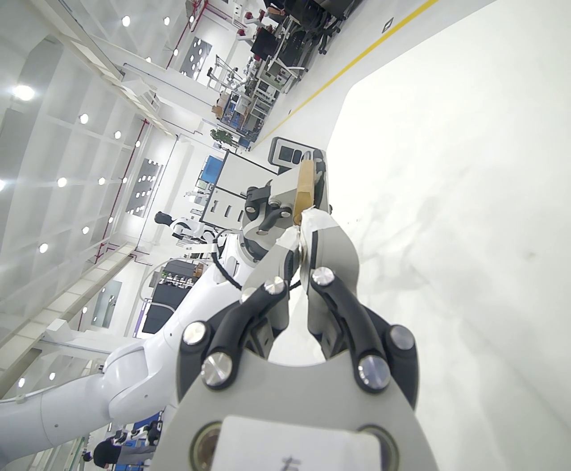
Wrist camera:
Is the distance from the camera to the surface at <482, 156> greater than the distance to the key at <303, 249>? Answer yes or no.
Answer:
Yes
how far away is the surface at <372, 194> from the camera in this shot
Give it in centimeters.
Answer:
36.4 centimeters, roughly.
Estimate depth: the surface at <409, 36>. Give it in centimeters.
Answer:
It's roughly 155.1 centimeters from the lens.
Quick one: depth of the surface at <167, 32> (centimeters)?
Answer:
Estimated at 451.8 centimeters.
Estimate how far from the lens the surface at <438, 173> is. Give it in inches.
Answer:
Its depth is about 10.5 inches.
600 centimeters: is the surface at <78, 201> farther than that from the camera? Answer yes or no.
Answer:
No
